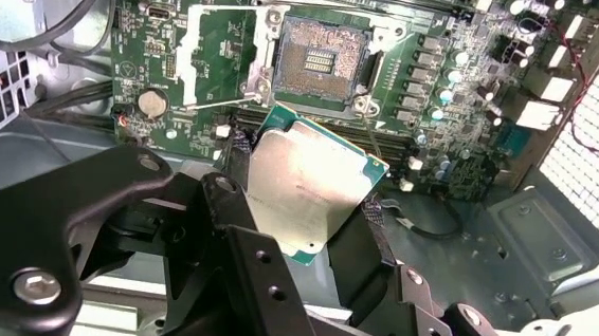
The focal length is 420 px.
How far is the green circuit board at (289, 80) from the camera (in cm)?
29.8
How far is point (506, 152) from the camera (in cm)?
31.8
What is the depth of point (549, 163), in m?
0.282
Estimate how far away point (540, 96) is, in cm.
27.1
